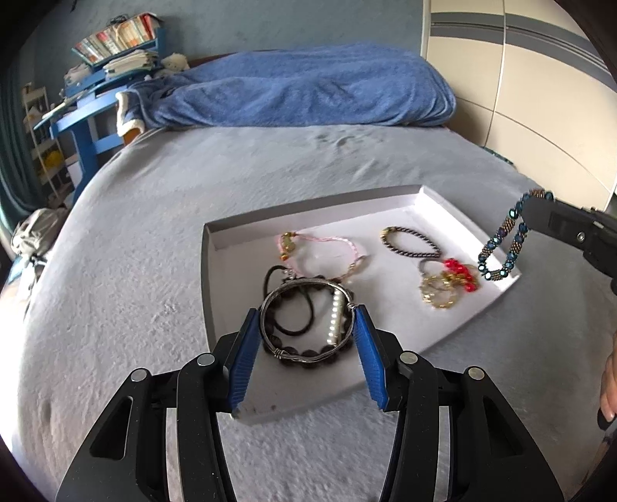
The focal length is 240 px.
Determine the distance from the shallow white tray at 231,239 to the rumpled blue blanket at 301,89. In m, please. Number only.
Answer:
0.741
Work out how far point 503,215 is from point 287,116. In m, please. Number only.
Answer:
0.729
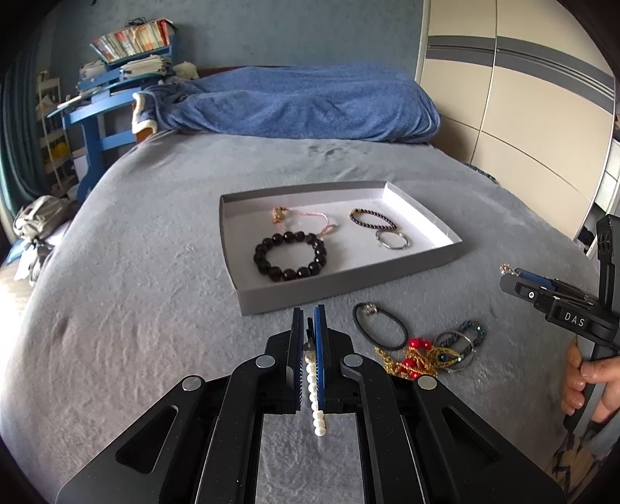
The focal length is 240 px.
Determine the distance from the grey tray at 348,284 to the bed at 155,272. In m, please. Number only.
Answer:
0.217
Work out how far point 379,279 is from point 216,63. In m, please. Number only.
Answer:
1.777
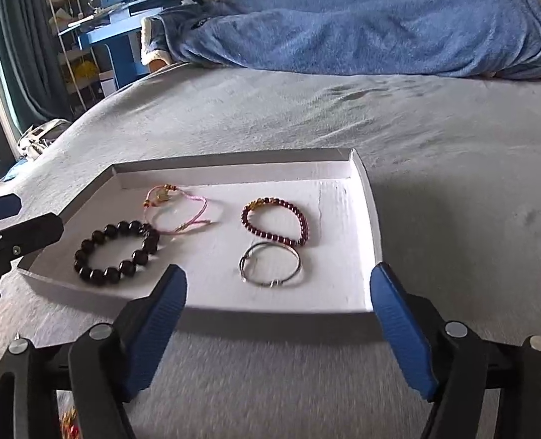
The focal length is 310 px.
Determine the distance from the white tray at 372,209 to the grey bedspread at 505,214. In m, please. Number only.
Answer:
0.154
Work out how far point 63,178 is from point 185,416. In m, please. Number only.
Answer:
0.432
